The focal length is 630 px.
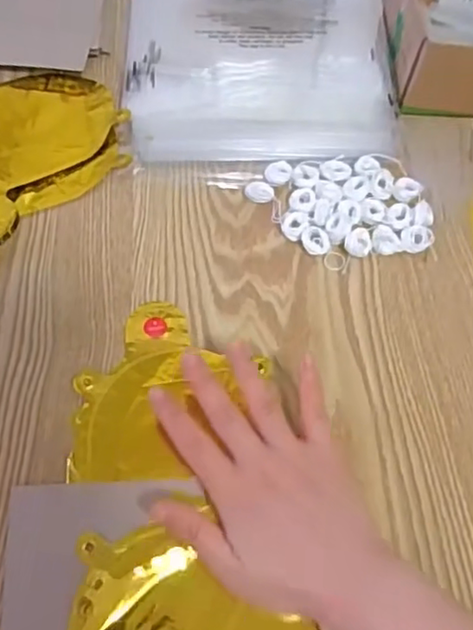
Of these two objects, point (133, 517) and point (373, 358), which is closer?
point (133, 517)

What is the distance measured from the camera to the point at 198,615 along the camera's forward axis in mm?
342

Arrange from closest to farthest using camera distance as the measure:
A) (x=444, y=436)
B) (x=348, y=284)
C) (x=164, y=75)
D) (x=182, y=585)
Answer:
1. (x=182, y=585)
2. (x=444, y=436)
3. (x=348, y=284)
4. (x=164, y=75)

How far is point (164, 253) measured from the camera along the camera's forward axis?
0.448m

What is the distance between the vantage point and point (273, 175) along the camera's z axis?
48.2cm

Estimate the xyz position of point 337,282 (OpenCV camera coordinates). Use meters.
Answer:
(0.069, -0.024, 0.448)

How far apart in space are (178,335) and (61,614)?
175 millimetres

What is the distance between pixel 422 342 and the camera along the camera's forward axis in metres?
0.434

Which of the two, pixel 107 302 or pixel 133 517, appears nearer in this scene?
pixel 133 517

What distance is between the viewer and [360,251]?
456mm

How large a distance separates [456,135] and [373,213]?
0.124 metres

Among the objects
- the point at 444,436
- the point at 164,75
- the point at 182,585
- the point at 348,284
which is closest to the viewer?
the point at 182,585

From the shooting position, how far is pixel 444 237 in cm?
47.7

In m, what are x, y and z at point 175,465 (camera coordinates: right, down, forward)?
(-0.038, 0.089, 0.378)

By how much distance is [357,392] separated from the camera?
41.1cm

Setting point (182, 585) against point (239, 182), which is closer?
point (182, 585)

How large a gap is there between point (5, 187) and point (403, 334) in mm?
306

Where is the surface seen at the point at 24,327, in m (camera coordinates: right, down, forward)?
(-0.142, 0.008, 0.410)

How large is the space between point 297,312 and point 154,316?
97 millimetres

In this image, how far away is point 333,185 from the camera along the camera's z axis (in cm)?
48.1

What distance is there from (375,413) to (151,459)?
14.2 centimetres

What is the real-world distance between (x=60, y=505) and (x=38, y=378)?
0.271ft

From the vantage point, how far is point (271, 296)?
1.436 ft
